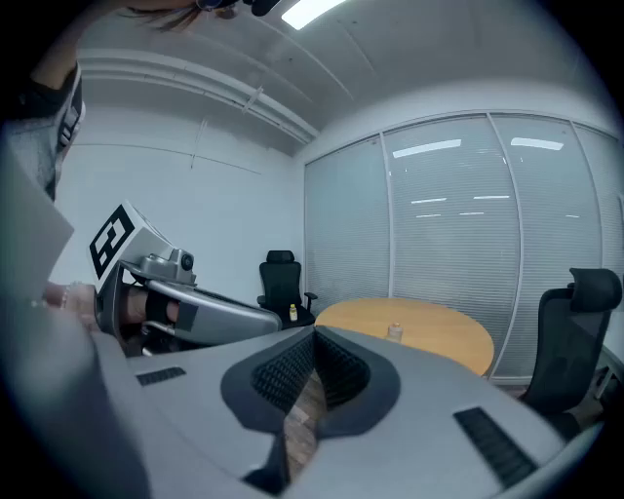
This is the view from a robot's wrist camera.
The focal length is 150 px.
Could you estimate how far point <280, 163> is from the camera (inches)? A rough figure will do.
71 inches
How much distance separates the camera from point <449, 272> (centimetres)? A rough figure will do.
93 centimetres
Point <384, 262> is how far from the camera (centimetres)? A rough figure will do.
128 centimetres
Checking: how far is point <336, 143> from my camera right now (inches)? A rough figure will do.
59 inches
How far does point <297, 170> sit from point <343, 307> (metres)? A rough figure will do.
1.84 metres
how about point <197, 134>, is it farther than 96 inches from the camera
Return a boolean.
false
